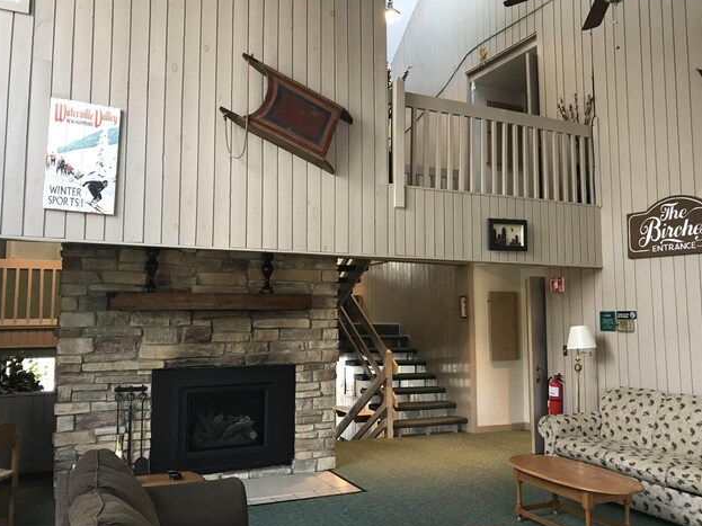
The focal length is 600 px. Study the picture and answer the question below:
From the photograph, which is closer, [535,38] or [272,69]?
[272,69]

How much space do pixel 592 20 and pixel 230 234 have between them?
3178mm

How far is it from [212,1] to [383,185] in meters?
1.92

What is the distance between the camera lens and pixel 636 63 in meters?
5.71

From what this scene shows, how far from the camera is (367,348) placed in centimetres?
851

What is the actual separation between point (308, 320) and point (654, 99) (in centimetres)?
380

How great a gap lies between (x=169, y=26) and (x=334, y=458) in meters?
4.03

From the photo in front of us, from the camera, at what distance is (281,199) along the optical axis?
4599 millimetres

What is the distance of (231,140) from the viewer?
176 inches

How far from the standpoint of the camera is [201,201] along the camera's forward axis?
4343mm

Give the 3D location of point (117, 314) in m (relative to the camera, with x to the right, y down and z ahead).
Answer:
(-1.97, 0.44, 5.07)

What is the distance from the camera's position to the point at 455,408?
800 cm

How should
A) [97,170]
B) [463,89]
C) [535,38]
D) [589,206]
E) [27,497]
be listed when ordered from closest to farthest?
1. [97,170]
2. [27,497]
3. [589,206]
4. [535,38]
5. [463,89]

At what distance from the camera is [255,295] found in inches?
210

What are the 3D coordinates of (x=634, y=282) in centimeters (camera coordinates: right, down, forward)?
(267, 18, 566)

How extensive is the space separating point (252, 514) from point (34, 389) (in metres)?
2.68

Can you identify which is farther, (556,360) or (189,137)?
(556,360)

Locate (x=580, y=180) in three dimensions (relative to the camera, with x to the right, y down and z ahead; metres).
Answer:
(2.33, -0.83, 6.10)

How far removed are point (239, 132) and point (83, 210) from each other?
48.6 inches

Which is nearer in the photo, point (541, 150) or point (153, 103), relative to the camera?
point (153, 103)

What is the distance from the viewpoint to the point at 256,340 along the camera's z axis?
5558mm

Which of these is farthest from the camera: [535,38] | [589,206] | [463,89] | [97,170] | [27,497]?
[463,89]

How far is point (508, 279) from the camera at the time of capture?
26.5 ft
